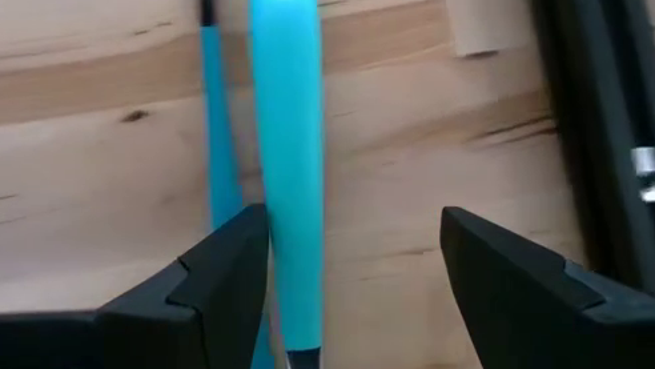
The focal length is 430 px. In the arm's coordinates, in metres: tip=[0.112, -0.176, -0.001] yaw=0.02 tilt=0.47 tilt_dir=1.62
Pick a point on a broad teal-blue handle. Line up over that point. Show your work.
Broad teal-blue handle: pixel (289, 196)
Where the gripper would land: (362, 217)
Offset right in the picture: about -0.020 m
Offset up in the picture: about 0.005 m
Picture right, in the arm's axes = (cos(yaw), sin(yaw)) = (cos(0.02), sin(0.02)) = (1.000, 0.020)
Picture up, in the arm's axes = (-sin(yaw), cos(yaw)) = (-0.020, 1.000)
Move = offset right * picture right + offset up * picture up = -0.020 * (1.000, 0.020) + 0.005 * (-0.020, 1.000) = (-0.020, 0.005) m
Target = tip + move = (0.112, -0.176) + (-0.020, 0.005) = (0.092, -0.171) m
Length of the move = sqrt((-0.020)^2 + 0.005^2) = 0.021 m
Lined up before the move (within 0.02 m)? 0.021 >= 0.02, so no
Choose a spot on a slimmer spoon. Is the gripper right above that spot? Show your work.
Slimmer spoon: pixel (211, 41)
Where the gripper would land: (362, 217)
Offset right in the picture: about -0.044 m
Offset up in the picture: about 0.050 m
Picture right, in the arm's axes = (cos(yaw), sin(yaw)) = (cos(0.02), sin(0.02)) = (1.000, 0.020)
Picture up, in the arm's axes = (-sin(yaw), cos(yaw)) = (-0.020, 1.000)
Move = offset right * picture right + offset up * picture up = -0.044 * (1.000, 0.020) + 0.050 * (-0.020, 1.000) = (-0.045, 0.049) m
Target = tip + move = (0.112, -0.176) + (-0.045, 0.049) = (0.067, -0.127) m
Length of the move = sqrt((-0.045)^2 + 0.049^2) = 0.067 m
Lined up (within 0.02 m)? 0.067 >= 0.02, so no
